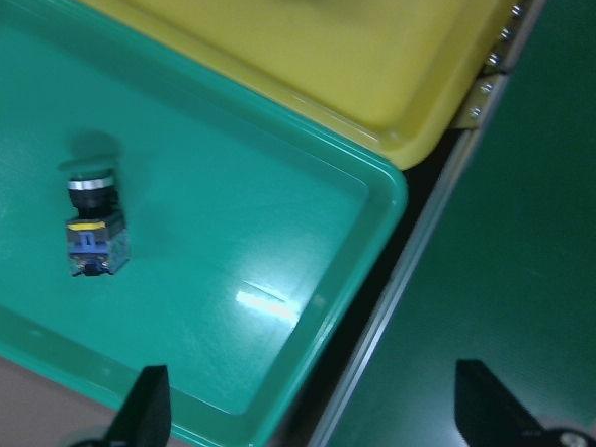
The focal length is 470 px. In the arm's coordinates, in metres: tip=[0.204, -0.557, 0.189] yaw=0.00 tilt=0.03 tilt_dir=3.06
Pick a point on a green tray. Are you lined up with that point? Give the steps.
Green tray: pixel (262, 216)
Where the gripper would land: (299, 255)
Error right in the picture ≈ -0.026 m
Error up in the picture ≈ 0.030 m
Picture right, in the arm's axes = (cos(yaw), sin(yaw)) = (cos(0.00), sin(0.00)) = (1.000, 0.000)
Picture up, in the arm's axes = (-sin(yaw), cos(yaw)) = (0.000, 1.000)
Move = error right × picture right + error up × picture up = -0.026 × (1.000, 0.000) + 0.030 × (0.000, 1.000) = (-0.026, 0.030) m
Target = tip + move = (0.204, -0.557) + (-0.026, 0.030) = (0.178, -0.527) m
Length of the move = √((-0.026)² + 0.030²) = 0.040 m
Lined up (within 0.02 m)? 0.040 ≥ 0.02, so no
